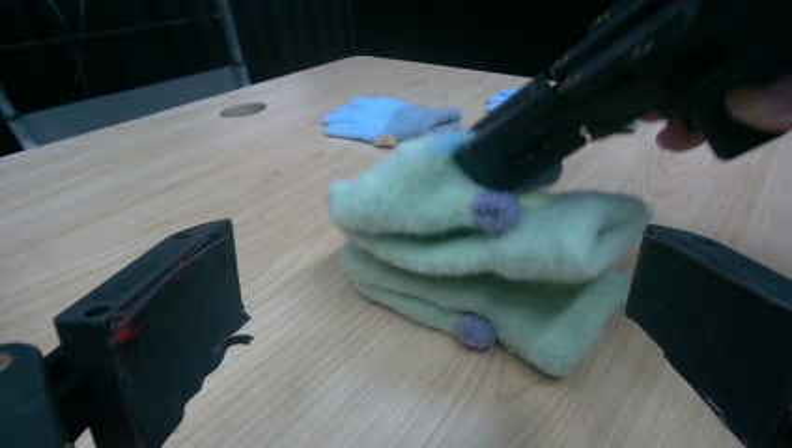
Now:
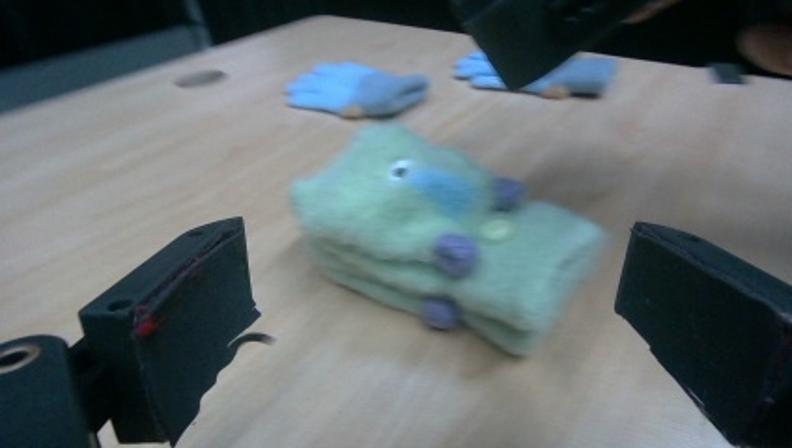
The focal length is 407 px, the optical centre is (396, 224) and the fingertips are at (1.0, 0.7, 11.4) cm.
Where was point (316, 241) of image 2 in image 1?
[349, 246]
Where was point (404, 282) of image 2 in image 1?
[441, 294]
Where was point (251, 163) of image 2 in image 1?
[289, 186]
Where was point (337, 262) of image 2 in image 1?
[372, 275]
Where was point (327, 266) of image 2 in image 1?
[363, 280]
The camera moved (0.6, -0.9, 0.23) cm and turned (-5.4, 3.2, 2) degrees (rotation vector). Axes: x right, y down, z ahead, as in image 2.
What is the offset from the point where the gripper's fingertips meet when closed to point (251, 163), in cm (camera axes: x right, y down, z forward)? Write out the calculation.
Match in image 1: (289, 186)
Lens distortion: small
Without the rotation = (289, 186) rotated by (5.4, -3.2, -2) degrees = (261, 150)
Disparity in y = 150 − 163 = -13 px
Pixels from centre = 150 − 224 = -74 px
Depth = (focal length × move down − pixels from centre × move ahead) / disparity = (407 × (-0.9) − (-74) × 0.23) / (-13) = (-366.3 − (-17.02)) / (-13) = -349.28 / (-13) = 26.9 cm
Right of the camera = (x − centre x) × depth / focal length = (251 − 396) × 26.9 / 407 = -9.6 cm
Down from the camera = (y − centre y) × depth / focal length = (163 − 224) × 26.9 / 407 = -4.0 cm
Offset = (right, down, depth) − fingertips = (-9.6, -4.0, 26.9) − (1.0, 0.7, 11.4) = (-10.6, -4.7, 15.5) cm
Between the fingers? no
